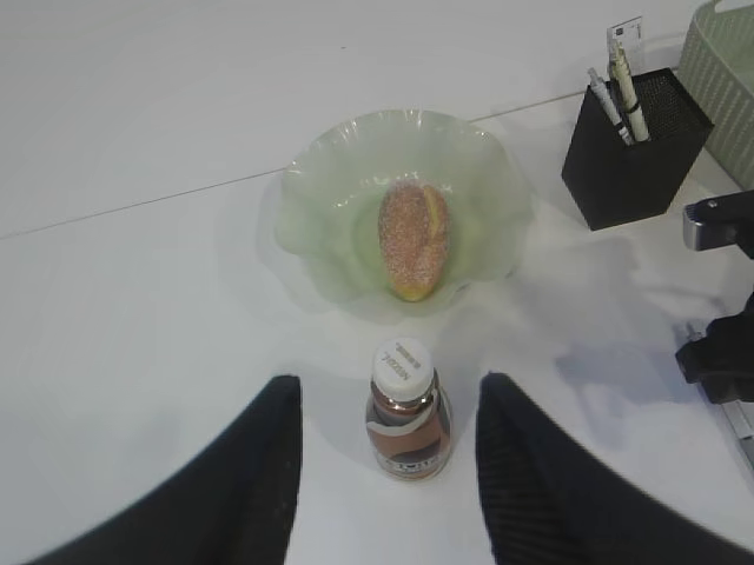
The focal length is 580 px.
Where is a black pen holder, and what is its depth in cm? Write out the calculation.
Position in the image: (621, 183)
Endpoints: (563, 167), (710, 128)
Size in pixels = √((710 - 563)² + (167 - 128)²) = 152 px
Actual size ≈ 12.7 cm
Depth = focal length × actual size / size in pixels = 580 × 12.7 / 152 = 48.5 cm
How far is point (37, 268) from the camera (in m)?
0.556
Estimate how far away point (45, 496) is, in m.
0.441
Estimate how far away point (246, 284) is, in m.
0.528
